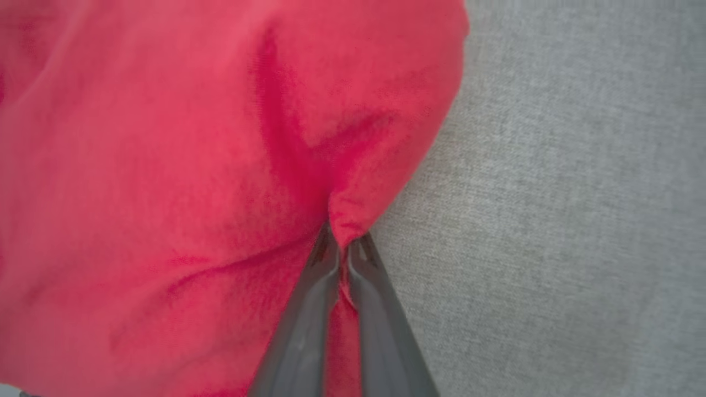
distance camera to point column 527, row 149:
9.5 cm
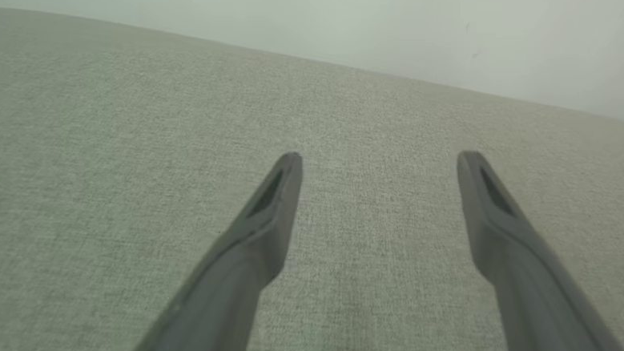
distance camera to point column 191, row 182:
21.3 cm
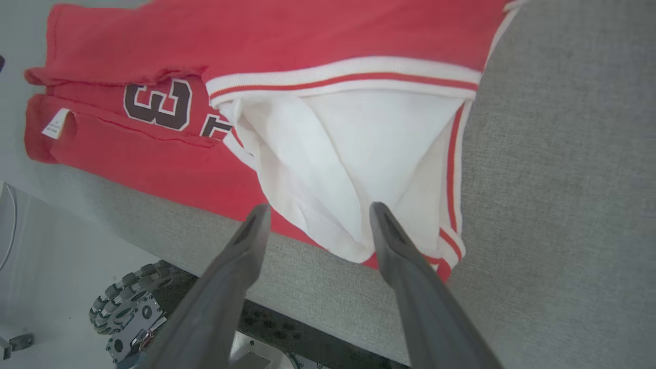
distance camera to point column 422, row 73:
13.1 cm
